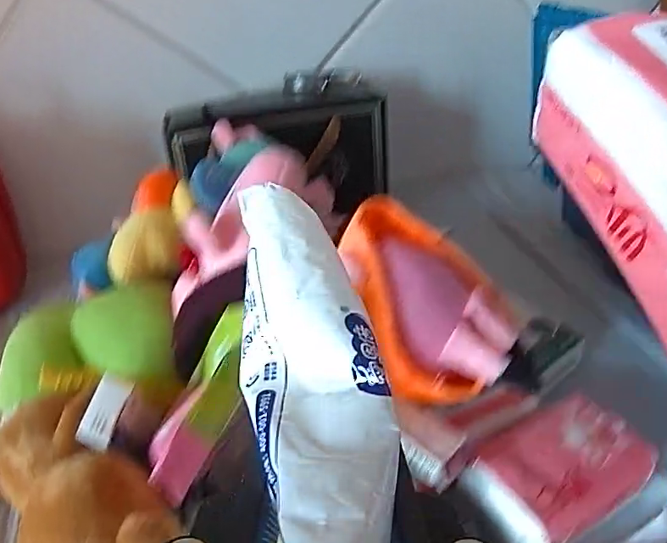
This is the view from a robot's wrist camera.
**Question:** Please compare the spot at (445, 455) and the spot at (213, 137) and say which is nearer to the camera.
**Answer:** spot at (445, 455)

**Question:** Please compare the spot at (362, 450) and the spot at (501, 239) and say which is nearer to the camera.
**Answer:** spot at (362, 450)

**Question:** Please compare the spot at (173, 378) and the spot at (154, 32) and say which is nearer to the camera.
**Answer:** spot at (173, 378)

